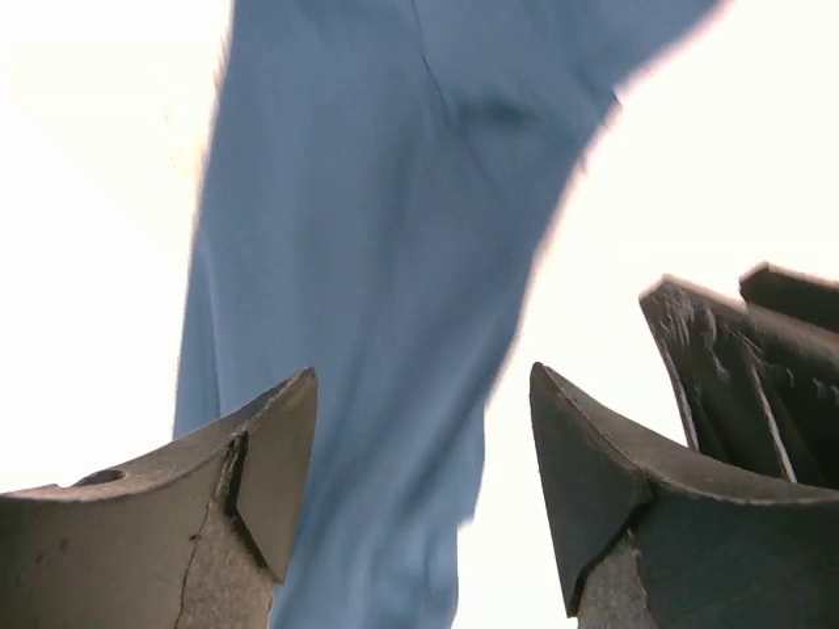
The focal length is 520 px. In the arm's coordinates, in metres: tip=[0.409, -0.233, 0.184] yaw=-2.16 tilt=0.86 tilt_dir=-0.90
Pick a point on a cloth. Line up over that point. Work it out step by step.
Cloth: at (397, 144)
Where the gripper would land: (333, 329)
Error right in the picture ≈ 0.041 m
Error up in the picture ≈ 0.110 m
Picture right, in the arm's axes = (cos(yaw), sin(yaw)) = (cos(-2.16), sin(-2.16)) = (-0.556, -0.831)
Picture up, in the arm's axes = (-sin(yaw), cos(yaw)) = (0.831, -0.556)
Move = error right × picture right + error up × picture up = 0.041 × (-0.556, -0.831) + 0.110 × (0.831, -0.556) = (0.069, -0.095) m
New position = tip + move = (0.409, -0.233) + (0.069, -0.095) = (0.478, -0.328) m
Distance to move = √(0.069² + (-0.095)²) = 0.117 m
Lined up to begin with (within 0.02 m)? 0.117 ≥ 0.02, so no
